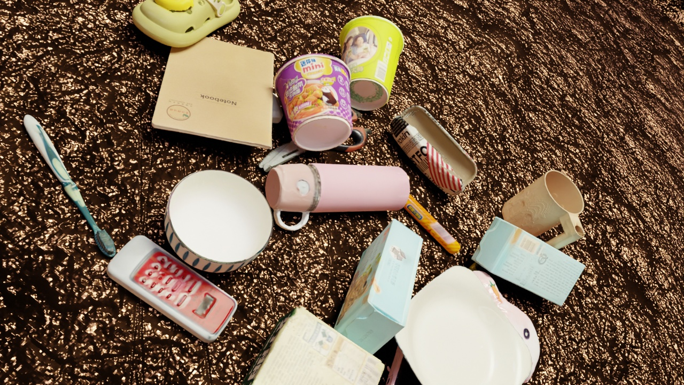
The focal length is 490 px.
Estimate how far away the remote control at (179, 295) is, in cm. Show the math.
Edges: (119, 251), (226, 325)
True size across the line of sight ≈ 13.8 cm
Size in pixels = √((226 − 119)² + (325 − 251)²) = 130 px
Depth = focal length × true size ÷ size in pixels = 490 × 13.8 ÷ 130 = 52.0 cm
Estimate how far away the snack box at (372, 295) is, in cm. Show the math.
Edges: (405, 226), (360, 347)
True size across the line of sight ≈ 15.5 cm
Size in pixels = √((405 − 360)² + (347 − 226)²) = 129 px
Depth = focal length × true size ÷ size in pixels = 490 × 15.5 ÷ 129 = 58.9 cm
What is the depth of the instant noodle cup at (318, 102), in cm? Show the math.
Edges: (313, 53), (313, 151)
True size across the line of sight ≈ 13.6 cm
Size in pixels = 151 − 53 = 98 px
Depth = focal length × true size ÷ size in pixels = 490 × 13.6 ÷ 98 = 68.0 cm
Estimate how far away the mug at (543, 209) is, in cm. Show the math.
Edges: (506, 221), (567, 176)
True size across the line of sight ≈ 12.7 cm
Size in pixels = √((567 − 506)² + (221 − 176)²) = 76 px
Depth = focal length × true size ÷ size in pixels = 490 × 12.7 ÷ 76 = 81.9 cm
